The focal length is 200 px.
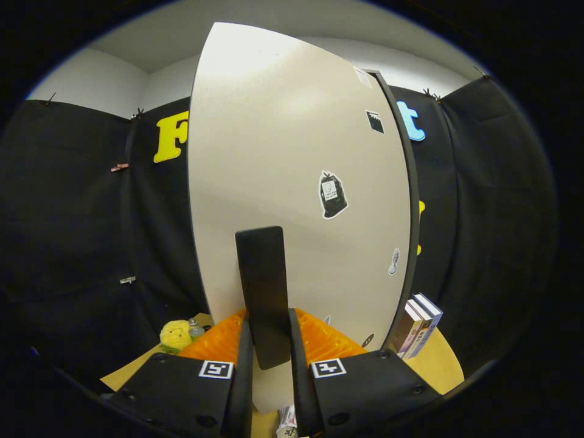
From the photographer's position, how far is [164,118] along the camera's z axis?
0.758 meters

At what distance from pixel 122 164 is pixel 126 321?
3.126 feet

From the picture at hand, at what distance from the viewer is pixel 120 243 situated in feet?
2.304

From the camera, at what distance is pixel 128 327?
606 millimetres

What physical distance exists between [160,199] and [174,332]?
0.657 m

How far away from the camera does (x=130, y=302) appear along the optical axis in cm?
67.8

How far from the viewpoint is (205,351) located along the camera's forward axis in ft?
0.238

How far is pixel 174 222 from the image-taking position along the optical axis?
76.6cm

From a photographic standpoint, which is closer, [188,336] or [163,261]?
[188,336]

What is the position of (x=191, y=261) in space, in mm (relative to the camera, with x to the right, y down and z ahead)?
(-428, 211, 763)

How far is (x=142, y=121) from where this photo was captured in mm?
761

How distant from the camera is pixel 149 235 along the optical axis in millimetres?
756

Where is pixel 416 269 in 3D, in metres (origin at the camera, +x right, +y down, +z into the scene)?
(0.607, 0.265, 0.799)

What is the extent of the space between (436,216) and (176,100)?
1.543 meters

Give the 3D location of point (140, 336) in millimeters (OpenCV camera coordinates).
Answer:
(-796, 724, 649)

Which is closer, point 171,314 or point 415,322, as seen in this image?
point 415,322

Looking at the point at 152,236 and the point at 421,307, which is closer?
the point at 421,307

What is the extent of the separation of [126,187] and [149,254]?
41.8cm

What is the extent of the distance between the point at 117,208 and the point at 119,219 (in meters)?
0.069

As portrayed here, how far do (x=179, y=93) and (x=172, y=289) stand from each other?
126.1cm

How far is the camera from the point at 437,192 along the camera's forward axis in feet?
2.461
